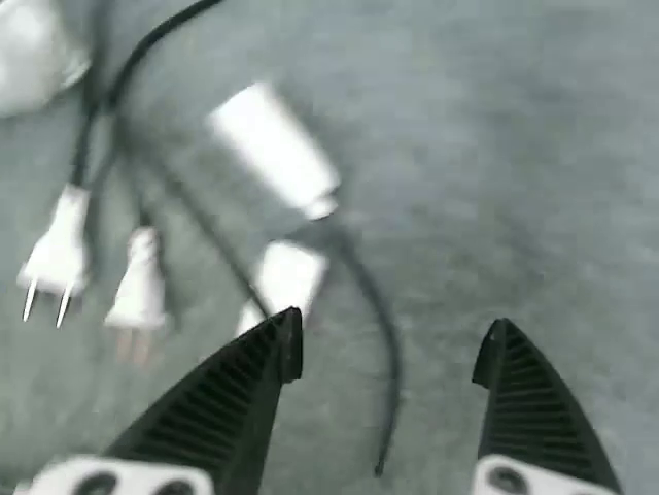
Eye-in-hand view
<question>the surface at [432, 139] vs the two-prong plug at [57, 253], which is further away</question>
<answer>surface at [432, 139]</answer>
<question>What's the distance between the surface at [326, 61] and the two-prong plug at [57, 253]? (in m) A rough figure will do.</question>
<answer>0.14</answer>
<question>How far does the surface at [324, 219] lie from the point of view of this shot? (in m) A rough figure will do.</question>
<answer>0.21</answer>
